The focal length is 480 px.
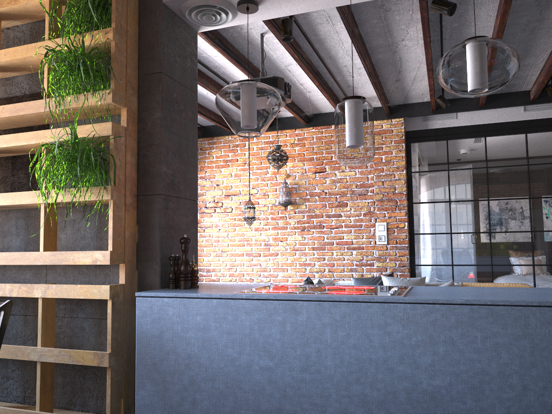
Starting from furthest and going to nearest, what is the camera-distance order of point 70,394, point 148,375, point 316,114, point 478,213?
point 316,114, point 478,213, point 70,394, point 148,375

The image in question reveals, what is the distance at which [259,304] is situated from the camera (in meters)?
2.11

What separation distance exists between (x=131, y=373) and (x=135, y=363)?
0.18ft

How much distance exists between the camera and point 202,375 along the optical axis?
2.17 metres

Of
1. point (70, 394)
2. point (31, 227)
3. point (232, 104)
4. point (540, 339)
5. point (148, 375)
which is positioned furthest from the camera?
point (31, 227)

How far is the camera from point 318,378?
6.54 ft

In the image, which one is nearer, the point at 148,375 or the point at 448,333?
the point at 448,333

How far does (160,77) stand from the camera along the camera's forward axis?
2612 millimetres

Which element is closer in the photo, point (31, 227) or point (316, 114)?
point (31, 227)

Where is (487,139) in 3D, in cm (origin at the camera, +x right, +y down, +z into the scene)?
(246, -82, 557)

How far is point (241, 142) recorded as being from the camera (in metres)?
6.40

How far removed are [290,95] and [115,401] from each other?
247 centimetres

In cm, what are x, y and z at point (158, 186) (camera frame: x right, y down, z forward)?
(-63, -13, 257)

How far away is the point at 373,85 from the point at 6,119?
10.5ft

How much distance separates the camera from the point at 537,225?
5.33 metres

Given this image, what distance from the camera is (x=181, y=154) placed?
9.12 feet

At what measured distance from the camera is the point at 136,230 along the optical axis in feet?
8.51

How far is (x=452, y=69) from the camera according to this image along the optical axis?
7.10 feet

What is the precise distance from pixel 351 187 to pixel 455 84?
367cm

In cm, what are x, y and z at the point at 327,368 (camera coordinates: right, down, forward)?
(21, 66, 198)

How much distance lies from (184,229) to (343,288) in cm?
100

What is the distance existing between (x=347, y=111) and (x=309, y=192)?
12.2ft

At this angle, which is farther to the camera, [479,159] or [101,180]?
[479,159]
